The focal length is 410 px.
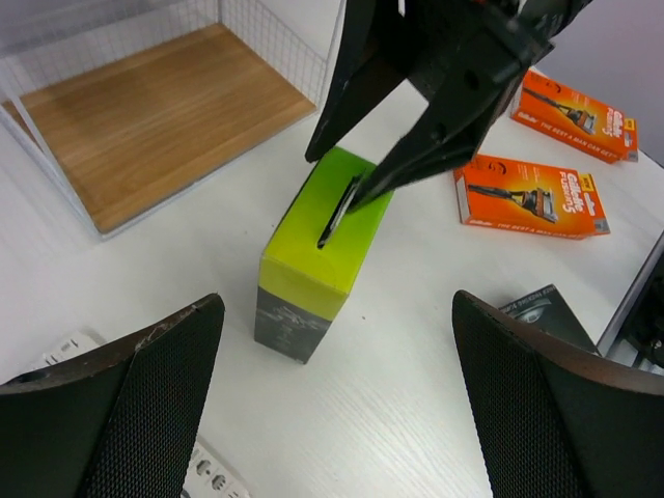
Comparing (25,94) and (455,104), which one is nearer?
(455,104)

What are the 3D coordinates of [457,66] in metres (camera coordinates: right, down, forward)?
(0.047, -0.072, 0.158)

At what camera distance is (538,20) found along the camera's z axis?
0.155 metres

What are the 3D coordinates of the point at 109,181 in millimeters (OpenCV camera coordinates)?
(-230, -70, 405)

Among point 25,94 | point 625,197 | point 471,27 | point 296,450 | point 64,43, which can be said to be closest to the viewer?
point 471,27

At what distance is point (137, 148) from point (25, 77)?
155 millimetres

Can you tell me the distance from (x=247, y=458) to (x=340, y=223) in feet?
0.739

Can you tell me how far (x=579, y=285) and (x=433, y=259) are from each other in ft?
0.639

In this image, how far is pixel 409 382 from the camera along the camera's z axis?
1.297ft

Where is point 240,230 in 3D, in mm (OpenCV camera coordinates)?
(-103, -21, 428)

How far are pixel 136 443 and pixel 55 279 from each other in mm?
350

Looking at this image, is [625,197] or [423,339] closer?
[423,339]

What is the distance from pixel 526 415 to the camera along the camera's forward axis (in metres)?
0.089

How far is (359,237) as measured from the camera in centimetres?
23.8

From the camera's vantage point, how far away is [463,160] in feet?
0.781

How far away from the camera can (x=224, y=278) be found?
40.0 centimetres

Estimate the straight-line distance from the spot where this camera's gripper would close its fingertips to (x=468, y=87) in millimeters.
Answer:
100

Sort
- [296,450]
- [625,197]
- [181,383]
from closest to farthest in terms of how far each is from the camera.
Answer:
[181,383]
[296,450]
[625,197]

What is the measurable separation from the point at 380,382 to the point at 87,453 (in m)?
0.342

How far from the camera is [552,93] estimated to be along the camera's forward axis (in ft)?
2.052

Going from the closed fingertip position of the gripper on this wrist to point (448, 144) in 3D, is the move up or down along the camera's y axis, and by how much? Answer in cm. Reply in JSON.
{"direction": "up", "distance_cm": 7.6}

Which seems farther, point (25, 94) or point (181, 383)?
point (25, 94)

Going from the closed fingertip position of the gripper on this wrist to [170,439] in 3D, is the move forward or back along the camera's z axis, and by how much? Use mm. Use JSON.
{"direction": "back", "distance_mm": 46}

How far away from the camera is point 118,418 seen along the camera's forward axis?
0.261ft

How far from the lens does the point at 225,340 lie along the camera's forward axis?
14.72 inches

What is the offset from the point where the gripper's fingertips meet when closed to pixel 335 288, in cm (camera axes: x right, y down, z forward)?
(0.0, 0.2, 7.2)

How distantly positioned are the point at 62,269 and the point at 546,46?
1.338ft
